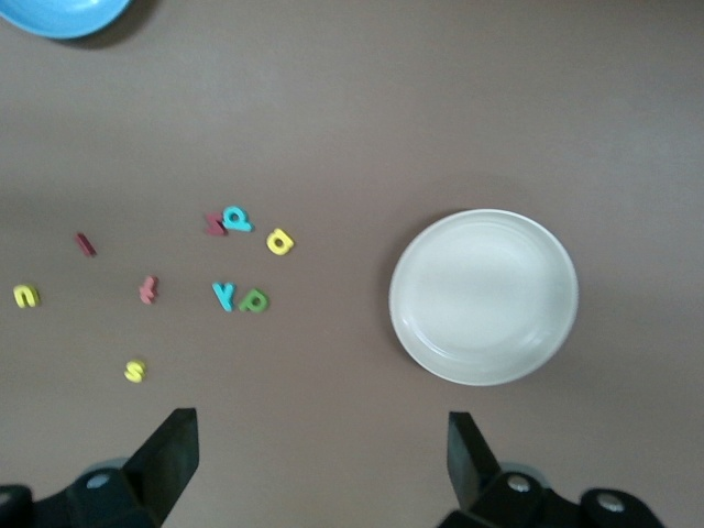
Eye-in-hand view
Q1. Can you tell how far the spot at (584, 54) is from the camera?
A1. about 0.421 m

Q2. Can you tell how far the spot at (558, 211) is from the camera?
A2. about 0.456 m

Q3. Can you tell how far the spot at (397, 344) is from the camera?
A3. about 0.504 m

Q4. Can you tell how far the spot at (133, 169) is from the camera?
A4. about 0.482 m

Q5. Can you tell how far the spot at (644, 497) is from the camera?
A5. about 0.518 m

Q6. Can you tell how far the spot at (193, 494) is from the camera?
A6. about 0.574 m

